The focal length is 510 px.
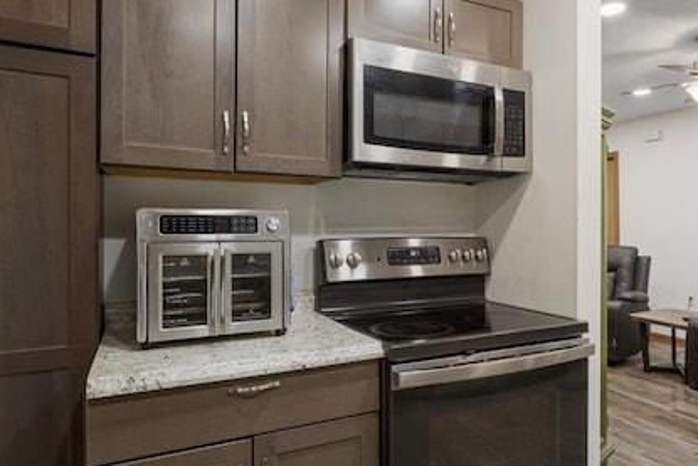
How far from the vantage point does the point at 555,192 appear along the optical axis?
6.18 ft

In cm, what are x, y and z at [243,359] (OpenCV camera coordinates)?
(-27, 33, 137)

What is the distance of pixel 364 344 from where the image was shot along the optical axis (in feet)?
4.89

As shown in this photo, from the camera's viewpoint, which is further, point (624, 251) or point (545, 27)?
point (624, 251)

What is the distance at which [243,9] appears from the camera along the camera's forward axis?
169 centimetres

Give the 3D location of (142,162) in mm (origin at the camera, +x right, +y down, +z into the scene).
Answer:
(-587, -202, 1586)

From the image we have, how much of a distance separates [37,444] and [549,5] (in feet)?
7.27

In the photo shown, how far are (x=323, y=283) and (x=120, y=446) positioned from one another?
94cm

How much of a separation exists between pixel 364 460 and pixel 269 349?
1.35ft

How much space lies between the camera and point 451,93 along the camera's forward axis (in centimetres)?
190

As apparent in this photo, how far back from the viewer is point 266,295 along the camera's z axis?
164cm

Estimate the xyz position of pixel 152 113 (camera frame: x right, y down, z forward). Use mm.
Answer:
(-559, -344, 1590)

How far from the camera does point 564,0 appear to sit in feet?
6.13

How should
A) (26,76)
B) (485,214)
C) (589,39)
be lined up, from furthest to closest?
(485,214) → (589,39) → (26,76)

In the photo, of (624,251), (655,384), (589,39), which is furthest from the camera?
(624,251)

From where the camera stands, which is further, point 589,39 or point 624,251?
point 624,251

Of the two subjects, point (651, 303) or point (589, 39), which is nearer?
point (589, 39)

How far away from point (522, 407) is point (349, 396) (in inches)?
23.7

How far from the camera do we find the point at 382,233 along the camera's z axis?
7.31 feet

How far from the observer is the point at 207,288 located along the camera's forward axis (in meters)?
1.55

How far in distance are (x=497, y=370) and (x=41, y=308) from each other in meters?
1.29

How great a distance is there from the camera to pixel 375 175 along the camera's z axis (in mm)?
2142

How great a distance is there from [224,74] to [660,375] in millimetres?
4267
